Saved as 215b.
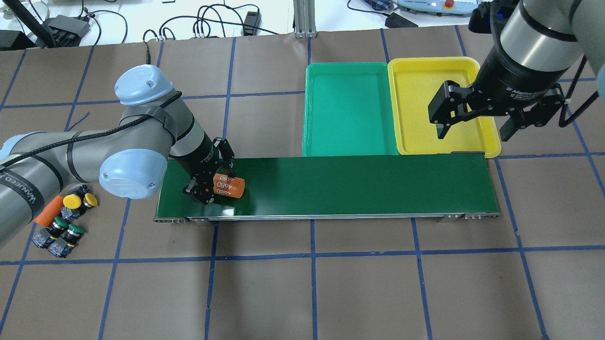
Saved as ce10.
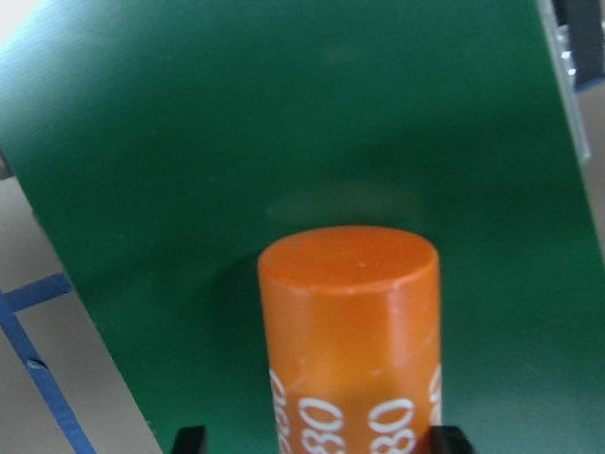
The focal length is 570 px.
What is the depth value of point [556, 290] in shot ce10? Point [556, 290] in shot ce10 sits about 169 mm away.
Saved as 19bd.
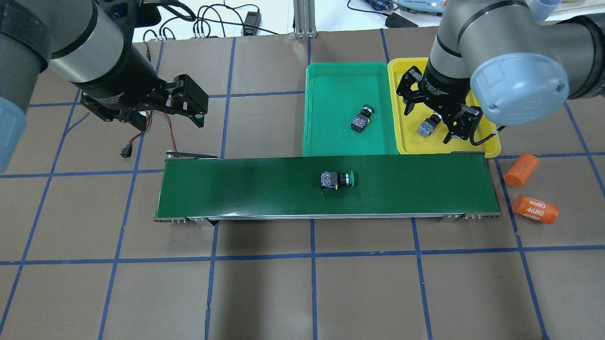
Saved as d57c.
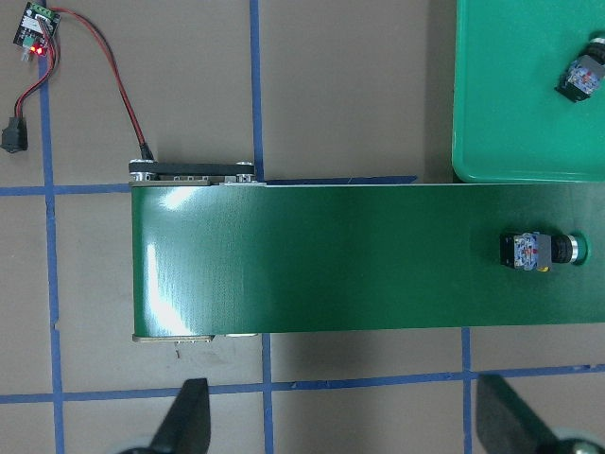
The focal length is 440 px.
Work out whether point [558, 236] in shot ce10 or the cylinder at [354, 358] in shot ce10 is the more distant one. The more distant is point [558, 236] in shot ce10.
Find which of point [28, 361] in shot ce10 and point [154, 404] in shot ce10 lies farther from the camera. Point [28, 361] in shot ce10, I'd say.
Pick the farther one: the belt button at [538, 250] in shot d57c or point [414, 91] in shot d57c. Point [414, 91] in shot d57c lies farther out.
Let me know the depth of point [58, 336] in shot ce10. It's 264 mm away.
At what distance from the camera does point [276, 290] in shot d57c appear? The depth is 442 mm.
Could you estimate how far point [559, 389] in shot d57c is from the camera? The depth is 538 mm.
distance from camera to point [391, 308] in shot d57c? About 447 mm from the camera.
